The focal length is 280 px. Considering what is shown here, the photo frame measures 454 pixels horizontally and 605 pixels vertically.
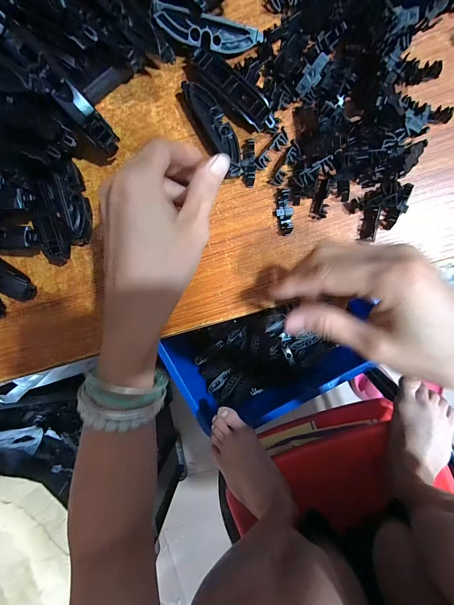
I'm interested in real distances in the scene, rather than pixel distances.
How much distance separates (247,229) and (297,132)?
0.08m

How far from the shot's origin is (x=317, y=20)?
20.1 cm

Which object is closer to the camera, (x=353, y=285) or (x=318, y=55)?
(x=353, y=285)

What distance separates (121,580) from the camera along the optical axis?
188mm

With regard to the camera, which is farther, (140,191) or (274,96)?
(274,96)

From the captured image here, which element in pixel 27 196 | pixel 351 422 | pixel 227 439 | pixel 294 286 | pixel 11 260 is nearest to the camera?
pixel 294 286

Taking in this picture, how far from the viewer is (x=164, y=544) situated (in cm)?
85.8

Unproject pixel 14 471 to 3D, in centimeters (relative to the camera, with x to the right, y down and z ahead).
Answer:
(-47.7, 38.0, 62.5)

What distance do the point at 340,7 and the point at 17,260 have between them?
0.32 meters

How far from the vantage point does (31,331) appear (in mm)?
248

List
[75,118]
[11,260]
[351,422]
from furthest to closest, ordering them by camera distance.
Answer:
1. [351,422]
2. [11,260]
3. [75,118]

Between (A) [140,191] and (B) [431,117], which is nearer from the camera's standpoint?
(A) [140,191]

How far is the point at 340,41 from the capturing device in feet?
0.65

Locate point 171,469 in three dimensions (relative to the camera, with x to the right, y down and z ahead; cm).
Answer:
(-15.6, 47.2, 78.7)

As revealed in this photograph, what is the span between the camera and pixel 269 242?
0.23 metres

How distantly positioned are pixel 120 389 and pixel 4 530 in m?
0.62

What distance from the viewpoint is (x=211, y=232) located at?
0.23 metres

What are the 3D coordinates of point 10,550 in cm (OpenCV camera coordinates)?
(-41.0, 46.8, 52.5)

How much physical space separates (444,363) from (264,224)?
0.15 m

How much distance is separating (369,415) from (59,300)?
1.719 ft

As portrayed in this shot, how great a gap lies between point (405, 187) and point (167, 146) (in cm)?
17.3

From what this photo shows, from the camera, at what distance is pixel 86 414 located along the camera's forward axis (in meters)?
0.19

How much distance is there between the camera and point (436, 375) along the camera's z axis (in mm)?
145
